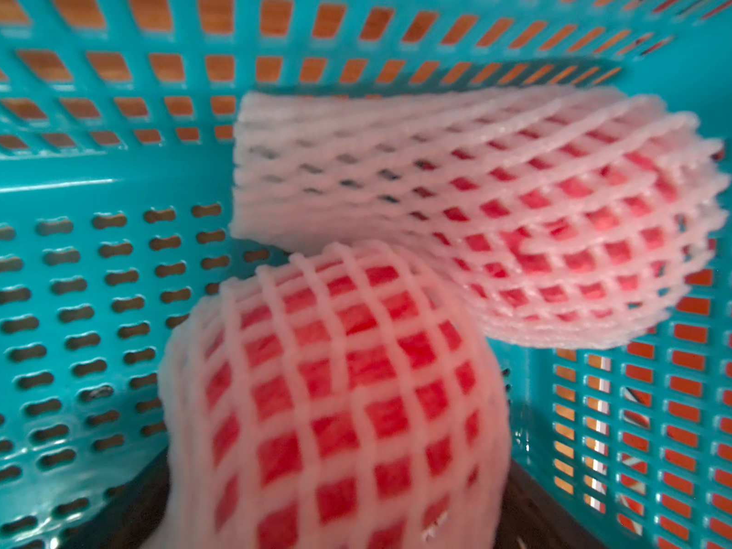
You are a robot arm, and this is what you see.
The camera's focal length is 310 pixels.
Query: How far back from the lens is pixel (x=503, y=299)?
Result: Maybe 9.5cm.
Query: Estimate depth: pixel (x=86, y=504).
Result: That's 10.1cm.
Query: distance from camera to pixel (x=153, y=187)?
Result: 9.6cm from the camera.
Query: Depth order question: does pixel (x=170, y=301) come after pixel (x=302, y=90) going away from the camera? Write 1 for yes and 0 for no.
Result: 1
Query: What's the depth to pixel (x=452, y=49)?
Result: Roughly 8.1cm.
Query: Range to pixel (x=295, y=50)?
Result: 6.9cm.
